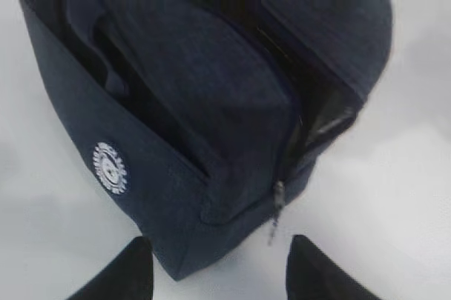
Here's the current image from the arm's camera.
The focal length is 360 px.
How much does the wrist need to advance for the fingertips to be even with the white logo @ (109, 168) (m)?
0.115m
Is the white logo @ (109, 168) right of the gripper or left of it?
left
